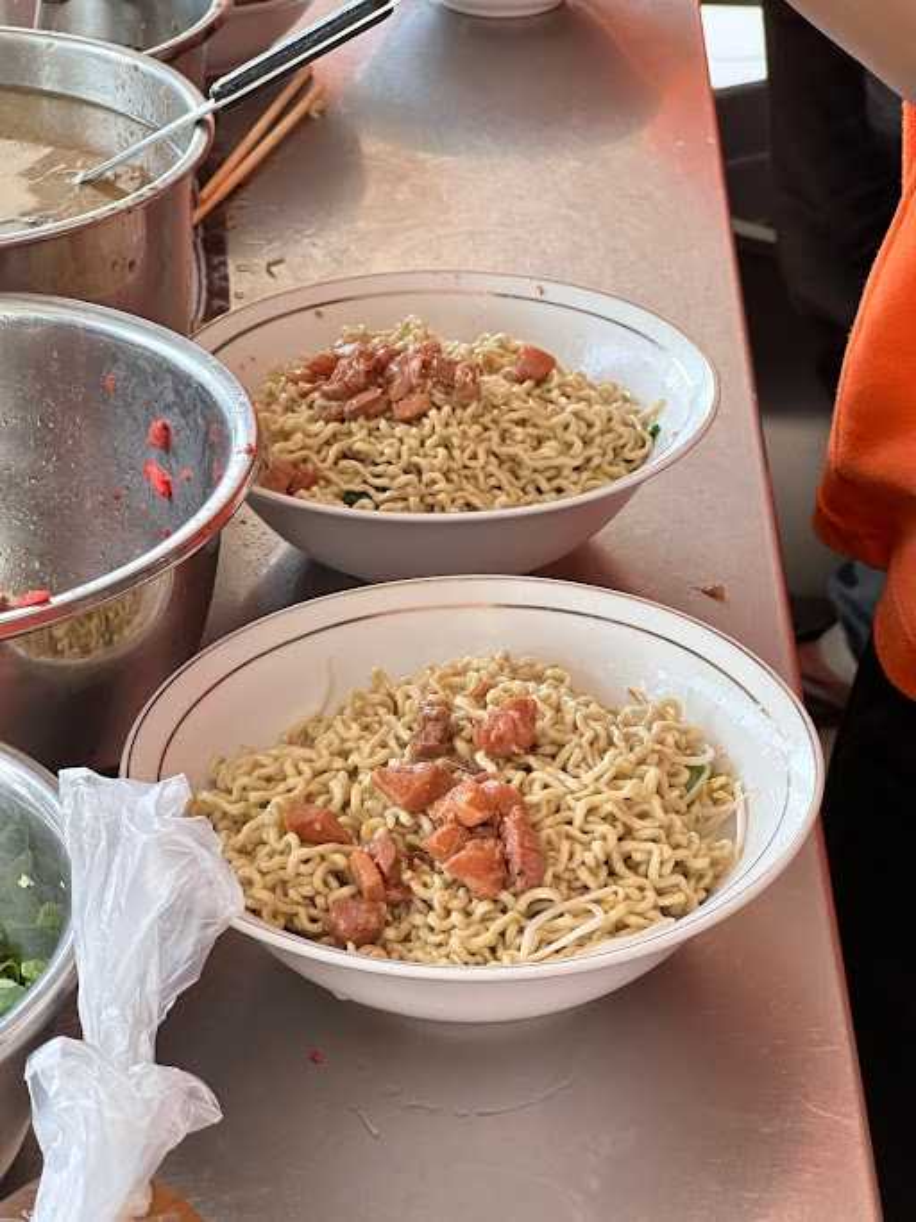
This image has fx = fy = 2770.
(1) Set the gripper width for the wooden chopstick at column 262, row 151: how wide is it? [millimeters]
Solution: 7 mm
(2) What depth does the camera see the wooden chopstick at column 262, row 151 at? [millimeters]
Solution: 1339 mm
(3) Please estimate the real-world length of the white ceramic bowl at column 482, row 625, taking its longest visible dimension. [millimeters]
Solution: 214 mm
